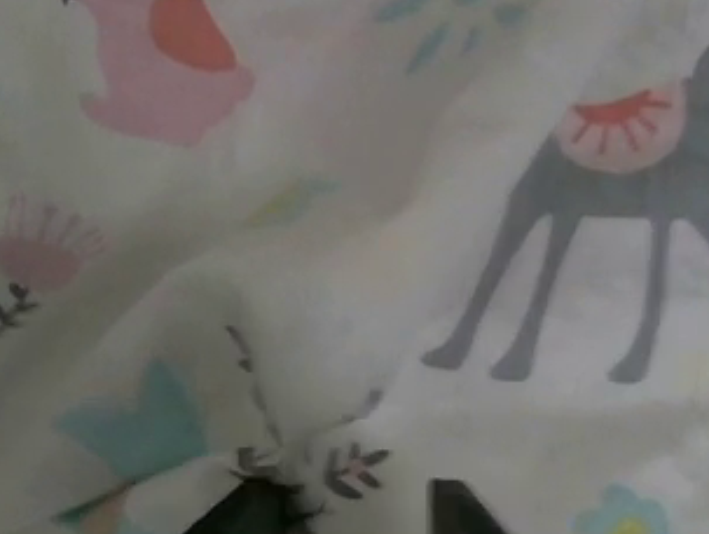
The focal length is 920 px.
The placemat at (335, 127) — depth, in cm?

Approximately 18.0 cm.

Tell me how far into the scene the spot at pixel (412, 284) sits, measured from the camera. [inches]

Approximately 6.2 in.

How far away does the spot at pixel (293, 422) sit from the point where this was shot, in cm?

Approximately 15.4 cm.

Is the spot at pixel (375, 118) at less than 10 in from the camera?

Yes.

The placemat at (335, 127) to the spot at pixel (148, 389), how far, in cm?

Approximately 6.1 cm.

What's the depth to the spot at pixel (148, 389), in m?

Approximately 0.160 m.

